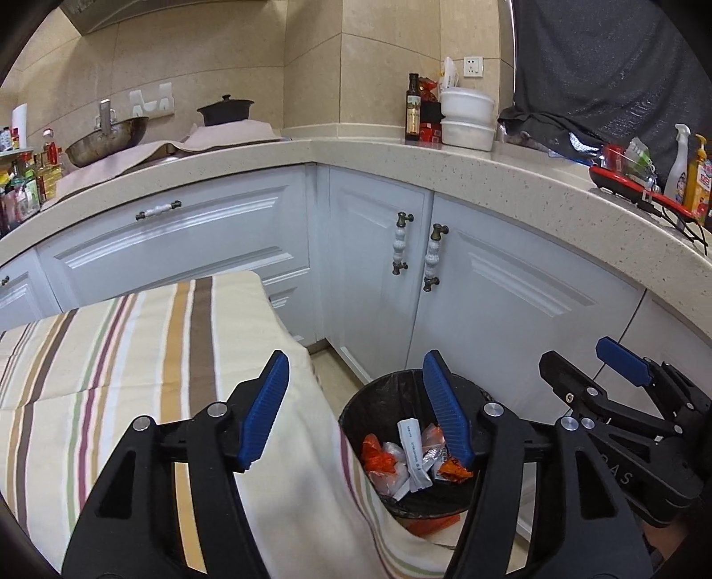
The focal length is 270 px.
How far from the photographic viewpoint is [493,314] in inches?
14.77

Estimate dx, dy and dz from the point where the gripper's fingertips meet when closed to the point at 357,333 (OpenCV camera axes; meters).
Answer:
(0.000, 0.096, 0.650)

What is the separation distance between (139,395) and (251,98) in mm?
1189

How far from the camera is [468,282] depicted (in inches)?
15.79

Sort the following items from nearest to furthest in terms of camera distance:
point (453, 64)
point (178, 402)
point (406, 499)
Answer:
point (178, 402), point (406, 499), point (453, 64)

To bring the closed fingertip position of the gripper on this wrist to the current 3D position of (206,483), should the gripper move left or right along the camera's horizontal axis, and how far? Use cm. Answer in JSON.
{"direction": "left", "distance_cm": 3.6}

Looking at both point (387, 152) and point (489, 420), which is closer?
point (489, 420)

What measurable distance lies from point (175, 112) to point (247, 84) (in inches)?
12.94

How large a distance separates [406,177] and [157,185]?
52.3 cm

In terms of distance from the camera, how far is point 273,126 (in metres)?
1.035

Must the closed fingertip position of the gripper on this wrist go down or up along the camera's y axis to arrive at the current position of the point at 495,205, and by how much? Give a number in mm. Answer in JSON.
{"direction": "up", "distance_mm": 134}

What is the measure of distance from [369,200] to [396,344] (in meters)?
0.326

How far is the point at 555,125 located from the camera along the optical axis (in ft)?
1.767

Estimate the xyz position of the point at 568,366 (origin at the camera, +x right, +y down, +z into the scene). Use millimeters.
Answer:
(115, 43, 113)

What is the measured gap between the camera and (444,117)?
0.732m

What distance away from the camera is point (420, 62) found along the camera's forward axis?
73.1 cm

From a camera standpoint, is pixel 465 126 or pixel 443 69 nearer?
pixel 465 126

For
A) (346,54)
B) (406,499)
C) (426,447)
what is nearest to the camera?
(406,499)

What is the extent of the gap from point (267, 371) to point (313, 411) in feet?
0.448

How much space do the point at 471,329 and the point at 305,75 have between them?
101.1cm

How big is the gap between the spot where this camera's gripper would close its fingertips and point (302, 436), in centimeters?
10.5

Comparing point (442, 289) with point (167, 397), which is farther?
point (442, 289)

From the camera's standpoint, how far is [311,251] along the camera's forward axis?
2.647 ft

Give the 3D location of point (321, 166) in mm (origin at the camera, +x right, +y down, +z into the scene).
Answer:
(-95, -317, 665)

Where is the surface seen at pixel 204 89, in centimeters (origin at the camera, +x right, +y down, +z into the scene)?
(-62.2, -81.0, 77.1)

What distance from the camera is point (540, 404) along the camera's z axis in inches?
12.88

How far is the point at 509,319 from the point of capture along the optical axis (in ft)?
1.154
